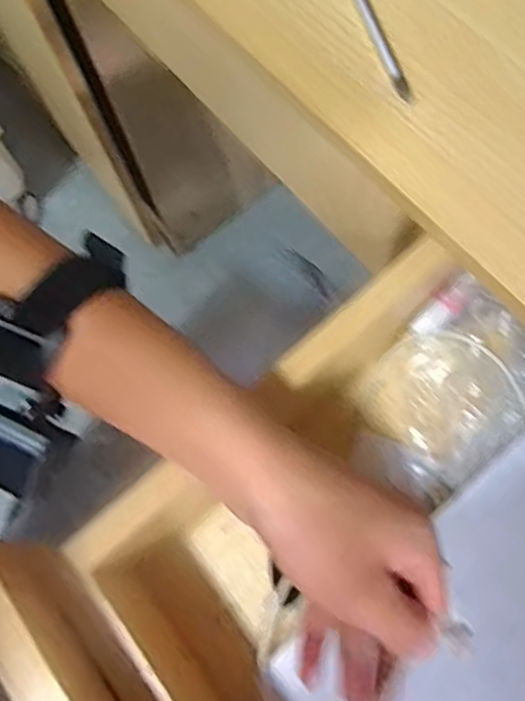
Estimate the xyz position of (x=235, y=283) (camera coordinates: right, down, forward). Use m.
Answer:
(-0.024, -0.062, 0.615)

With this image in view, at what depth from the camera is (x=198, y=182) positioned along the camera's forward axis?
95.9 centimetres

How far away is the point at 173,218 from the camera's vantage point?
1042 millimetres

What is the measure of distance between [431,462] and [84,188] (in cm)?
88.5

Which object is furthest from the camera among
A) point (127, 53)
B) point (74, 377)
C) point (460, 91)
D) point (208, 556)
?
point (127, 53)

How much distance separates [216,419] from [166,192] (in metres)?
0.690

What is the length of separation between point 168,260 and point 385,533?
91.6 centimetres

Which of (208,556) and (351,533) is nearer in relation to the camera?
(351,533)

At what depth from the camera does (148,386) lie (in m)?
0.294

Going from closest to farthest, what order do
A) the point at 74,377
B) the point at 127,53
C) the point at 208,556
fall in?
the point at 74,377, the point at 208,556, the point at 127,53

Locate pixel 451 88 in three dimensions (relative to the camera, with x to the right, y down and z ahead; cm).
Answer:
(9.9, -13.8, 33.1)

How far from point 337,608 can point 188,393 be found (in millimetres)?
106

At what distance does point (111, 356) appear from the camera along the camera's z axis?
11.48 inches

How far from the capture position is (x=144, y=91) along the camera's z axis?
73.7cm

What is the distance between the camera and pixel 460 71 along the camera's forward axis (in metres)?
0.332

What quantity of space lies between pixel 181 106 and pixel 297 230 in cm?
39.8

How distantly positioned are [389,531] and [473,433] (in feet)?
0.413

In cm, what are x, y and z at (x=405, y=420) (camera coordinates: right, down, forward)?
(9.0, 4.2, 42.8)

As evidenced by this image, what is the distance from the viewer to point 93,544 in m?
0.350

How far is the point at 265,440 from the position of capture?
0.303 meters

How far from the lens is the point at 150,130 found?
801 millimetres

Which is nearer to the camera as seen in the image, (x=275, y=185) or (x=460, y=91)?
(x=460, y=91)
